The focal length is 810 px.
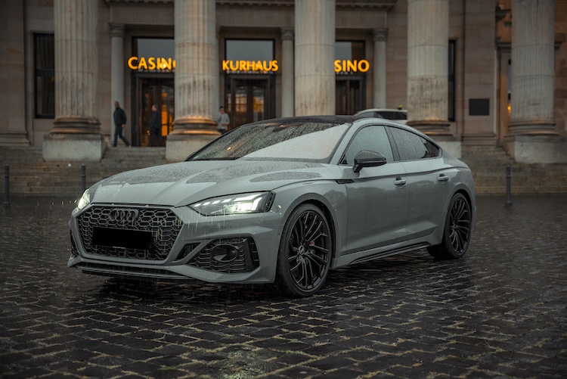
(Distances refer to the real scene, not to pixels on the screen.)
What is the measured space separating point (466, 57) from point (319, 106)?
12382 mm

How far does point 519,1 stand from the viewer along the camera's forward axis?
29.6 m

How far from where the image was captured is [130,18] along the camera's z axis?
34188mm

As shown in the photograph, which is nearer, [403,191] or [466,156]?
[403,191]

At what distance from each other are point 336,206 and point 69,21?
2131 cm

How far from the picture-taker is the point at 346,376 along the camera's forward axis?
13.8ft

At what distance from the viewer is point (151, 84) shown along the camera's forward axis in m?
35.5

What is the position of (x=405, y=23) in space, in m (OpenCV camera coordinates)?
(5.47, -7.45, 36.12)

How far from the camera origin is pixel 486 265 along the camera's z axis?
339 inches

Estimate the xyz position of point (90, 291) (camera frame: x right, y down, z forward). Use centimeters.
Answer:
(-164, 87, 685)

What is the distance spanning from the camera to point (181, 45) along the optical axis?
2584 cm

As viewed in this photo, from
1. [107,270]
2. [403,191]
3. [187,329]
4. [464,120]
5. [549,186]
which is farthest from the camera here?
[464,120]

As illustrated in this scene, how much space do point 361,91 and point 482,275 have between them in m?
29.0

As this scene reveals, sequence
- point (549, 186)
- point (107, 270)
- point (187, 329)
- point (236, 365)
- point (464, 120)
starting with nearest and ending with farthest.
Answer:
point (236, 365), point (187, 329), point (107, 270), point (549, 186), point (464, 120)

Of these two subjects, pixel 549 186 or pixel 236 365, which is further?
pixel 549 186

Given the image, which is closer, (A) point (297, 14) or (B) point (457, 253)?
(B) point (457, 253)

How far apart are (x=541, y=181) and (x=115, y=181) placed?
2182cm

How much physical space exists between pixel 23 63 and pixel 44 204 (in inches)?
661

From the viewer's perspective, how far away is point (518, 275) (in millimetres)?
7852

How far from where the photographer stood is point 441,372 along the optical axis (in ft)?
14.1

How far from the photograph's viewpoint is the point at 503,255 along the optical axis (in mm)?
9469

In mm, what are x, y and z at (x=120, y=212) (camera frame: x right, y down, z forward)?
(-1256, 175, 6215)

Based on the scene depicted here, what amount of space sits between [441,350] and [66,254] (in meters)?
5.90
